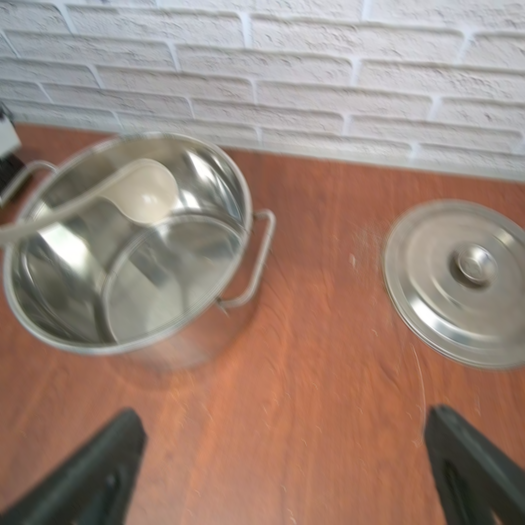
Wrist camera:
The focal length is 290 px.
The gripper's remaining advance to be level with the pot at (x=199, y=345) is 0.194 meters.
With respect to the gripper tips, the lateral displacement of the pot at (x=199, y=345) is 0.102 meters to the left.
